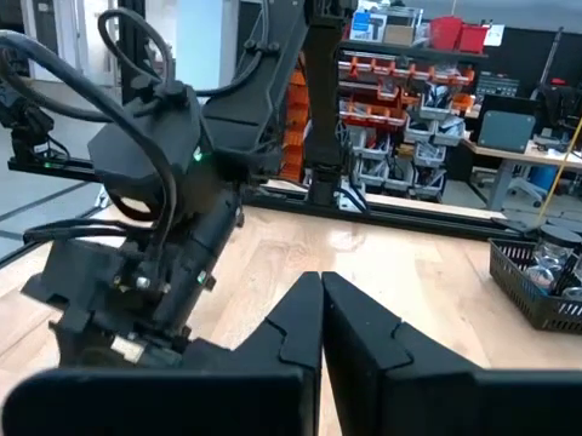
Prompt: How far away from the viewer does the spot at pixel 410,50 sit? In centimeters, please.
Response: Approximately 214.0 centimeters.

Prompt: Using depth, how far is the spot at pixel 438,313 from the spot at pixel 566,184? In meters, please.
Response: approx 4.132 meters

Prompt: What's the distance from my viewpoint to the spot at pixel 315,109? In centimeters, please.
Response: It's roughly 60.4 centimeters from the lens.

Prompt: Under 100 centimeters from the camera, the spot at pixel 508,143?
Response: no

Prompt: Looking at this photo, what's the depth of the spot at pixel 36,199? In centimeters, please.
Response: About 261.8 centimeters.

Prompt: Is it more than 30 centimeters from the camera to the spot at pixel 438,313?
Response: yes

